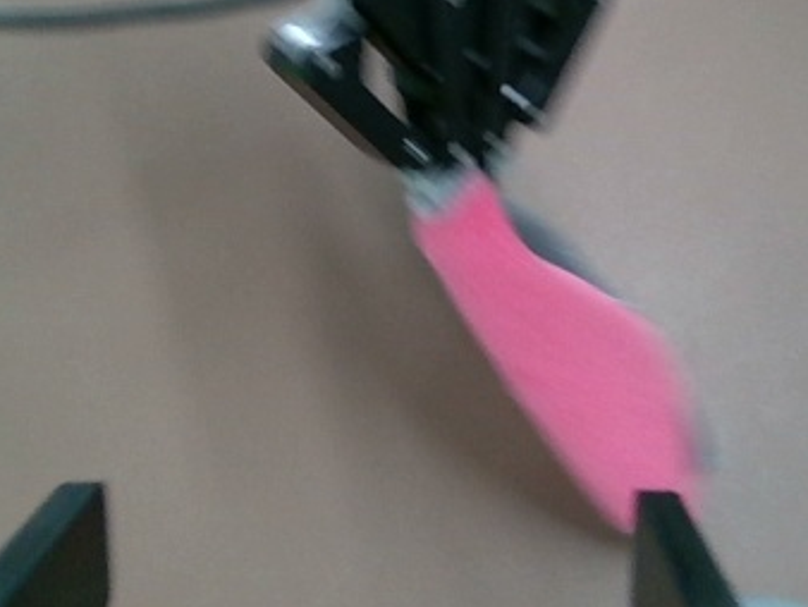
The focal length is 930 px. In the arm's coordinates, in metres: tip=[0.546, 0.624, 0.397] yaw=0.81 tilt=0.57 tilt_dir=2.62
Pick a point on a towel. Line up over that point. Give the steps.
Towel: pixel (567, 373)
Where the gripper would land: (523, 570)
Offset right in the picture ≈ 0.034 m
Offset up in the picture ≈ 0.076 m
Picture right, in the arm's axes = (cos(yaw), sin(yaw)) = (cos(0.81), sin(0.81)) = (0.689, 0.724)
Picture up, in the arm's axes = (-sin(yaw), cos(yaw)) = (-0.724, 0.689)
Move = offset right * picture right + offset up * picture up = 0.034 * (0.689, 0.724) + 0.076 * (-0.724, 0.689) = (-0.032, 0.077) m
New position = tip + move = (0.546, 0.624) + (-0.032, 0.077) = (0.514, 0.701) m
Distance to move = sqrt((-0.032)^2 + 0.077^2) = 0.083 m
Lined up before the move (within 0.02 m)? 0.083 >= 0.02, so no
